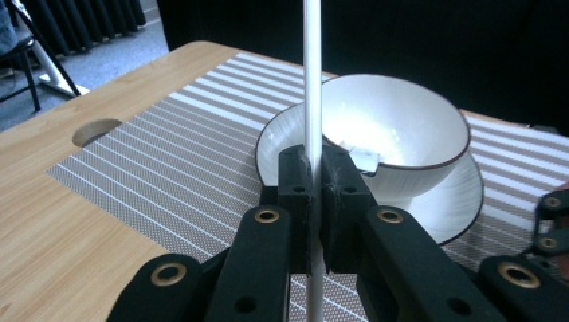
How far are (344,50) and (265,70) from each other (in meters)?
0.888

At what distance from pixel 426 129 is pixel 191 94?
267 mm

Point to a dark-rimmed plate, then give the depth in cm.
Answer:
(455, 201), 22.2 cm

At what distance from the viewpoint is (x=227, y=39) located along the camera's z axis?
54.80 inches

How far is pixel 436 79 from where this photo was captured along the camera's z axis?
1.080m

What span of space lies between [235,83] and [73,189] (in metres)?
0.218

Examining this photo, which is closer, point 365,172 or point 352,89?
point 365,172

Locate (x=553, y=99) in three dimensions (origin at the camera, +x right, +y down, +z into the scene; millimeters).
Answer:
(875, -201, 942)

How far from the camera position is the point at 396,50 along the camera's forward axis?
1.090 meters

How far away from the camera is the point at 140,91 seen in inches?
14.27

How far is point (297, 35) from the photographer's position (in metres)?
1.260

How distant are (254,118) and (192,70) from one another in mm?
148

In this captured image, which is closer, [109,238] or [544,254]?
[544,254]

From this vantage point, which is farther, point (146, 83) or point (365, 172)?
point (146, 83)

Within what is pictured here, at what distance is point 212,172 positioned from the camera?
264 millimetres

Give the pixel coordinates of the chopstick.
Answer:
[312, 101]

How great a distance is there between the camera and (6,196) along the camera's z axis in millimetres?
239

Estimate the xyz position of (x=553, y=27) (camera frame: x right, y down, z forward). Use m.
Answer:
(0.777, -0.388, 0.839)

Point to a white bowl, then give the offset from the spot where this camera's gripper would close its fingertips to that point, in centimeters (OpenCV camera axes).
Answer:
(395,126), offset (8.4, -3.2, 13.5)

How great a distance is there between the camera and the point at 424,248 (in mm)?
61
